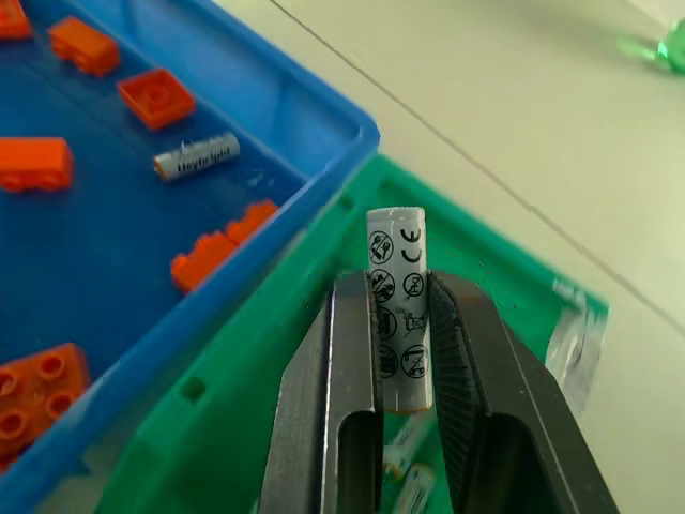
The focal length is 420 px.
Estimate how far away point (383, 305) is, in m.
0.096
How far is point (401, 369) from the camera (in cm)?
9.5
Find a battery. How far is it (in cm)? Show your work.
Pixel: (194, 157)
Opposite edges: (156, 169), (238, 142)
Span in the image = √((238 − 156)² + (169 − 142)²) = 86 px
Real span ≈ 4.8 cm
Depth = focal length × real span / span in the image = 420 × 4.8 / 86 = 23.4 cm
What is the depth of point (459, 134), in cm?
31.7
